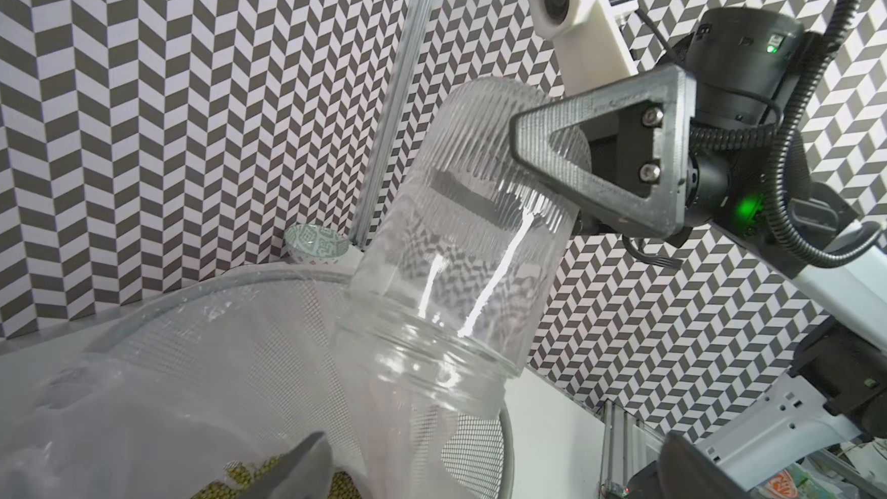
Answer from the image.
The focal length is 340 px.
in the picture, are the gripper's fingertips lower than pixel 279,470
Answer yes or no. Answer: No.
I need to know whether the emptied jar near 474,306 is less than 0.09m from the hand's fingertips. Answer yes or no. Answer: Yes.
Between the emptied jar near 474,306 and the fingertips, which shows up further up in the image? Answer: The emptied jar near 474,306.
